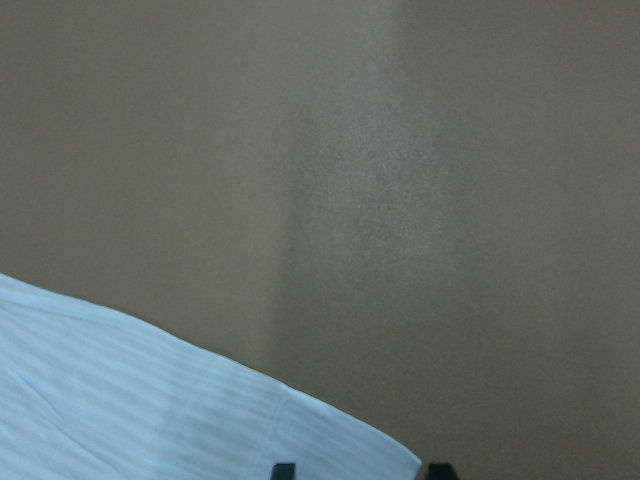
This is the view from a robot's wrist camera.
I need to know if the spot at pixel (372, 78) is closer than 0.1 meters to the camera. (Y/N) N
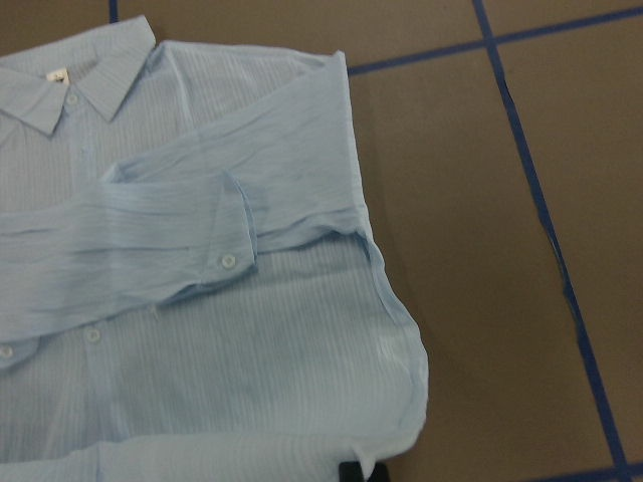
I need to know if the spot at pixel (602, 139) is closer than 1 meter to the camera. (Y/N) Y
